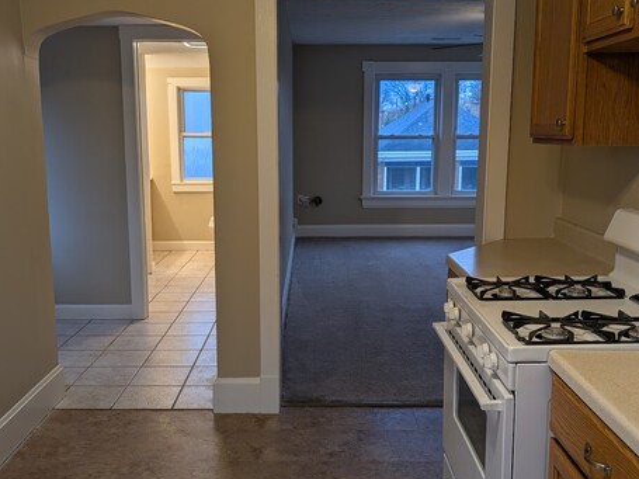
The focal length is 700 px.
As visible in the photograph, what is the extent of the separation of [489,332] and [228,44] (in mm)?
1895

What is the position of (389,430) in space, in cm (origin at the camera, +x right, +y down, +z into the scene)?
(32, 86, 313)

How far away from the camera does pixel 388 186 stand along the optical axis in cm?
855

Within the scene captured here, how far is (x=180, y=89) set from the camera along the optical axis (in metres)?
7.49

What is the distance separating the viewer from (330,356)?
4.13 meters

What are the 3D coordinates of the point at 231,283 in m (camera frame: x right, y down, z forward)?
(-0.41, 0.20, 3.22)

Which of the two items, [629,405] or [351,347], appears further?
[351,347]

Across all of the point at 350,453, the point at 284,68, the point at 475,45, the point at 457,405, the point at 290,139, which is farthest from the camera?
the point at 475,45

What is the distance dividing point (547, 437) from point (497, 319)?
12.7 inches

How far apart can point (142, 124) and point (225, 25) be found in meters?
2.11

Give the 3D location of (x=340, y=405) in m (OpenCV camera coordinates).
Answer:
(0.10, 0.81, 3.39)

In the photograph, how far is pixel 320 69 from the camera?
8190 millimetres

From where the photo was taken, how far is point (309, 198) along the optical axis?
840 centimetres

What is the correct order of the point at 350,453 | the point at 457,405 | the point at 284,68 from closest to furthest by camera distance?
the point at 457,405, the point at 350,453, the point at 284,68

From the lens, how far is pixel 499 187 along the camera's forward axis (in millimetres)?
3159

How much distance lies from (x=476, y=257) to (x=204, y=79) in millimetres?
5379

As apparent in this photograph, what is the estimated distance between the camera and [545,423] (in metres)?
1.59

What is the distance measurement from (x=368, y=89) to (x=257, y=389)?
559 cm

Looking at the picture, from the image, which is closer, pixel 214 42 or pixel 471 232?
pixel 214 42

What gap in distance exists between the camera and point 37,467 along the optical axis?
2.79m

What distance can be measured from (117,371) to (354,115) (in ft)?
16.9

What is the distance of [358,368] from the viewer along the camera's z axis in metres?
3.90

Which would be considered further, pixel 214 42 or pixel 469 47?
pixel 469 47
